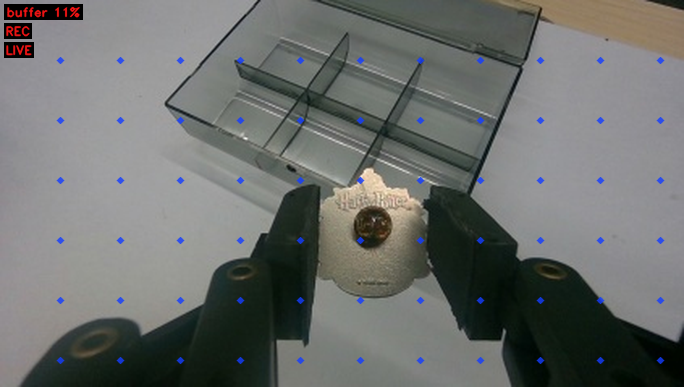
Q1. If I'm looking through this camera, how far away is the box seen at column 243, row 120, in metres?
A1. 0.254

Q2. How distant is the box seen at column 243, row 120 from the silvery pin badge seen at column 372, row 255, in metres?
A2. 0.190

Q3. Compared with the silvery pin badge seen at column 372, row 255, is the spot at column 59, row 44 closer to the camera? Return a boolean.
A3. False

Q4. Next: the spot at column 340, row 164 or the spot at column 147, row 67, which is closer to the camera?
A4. spot at column 340, row 164

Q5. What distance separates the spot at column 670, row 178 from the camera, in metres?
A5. 0.223

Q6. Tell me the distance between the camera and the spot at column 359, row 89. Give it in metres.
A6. 0.261

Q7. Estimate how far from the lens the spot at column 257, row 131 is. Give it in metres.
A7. 0.249

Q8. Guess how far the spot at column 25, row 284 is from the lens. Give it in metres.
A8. 0.210

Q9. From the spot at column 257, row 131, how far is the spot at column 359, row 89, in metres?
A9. 0.081

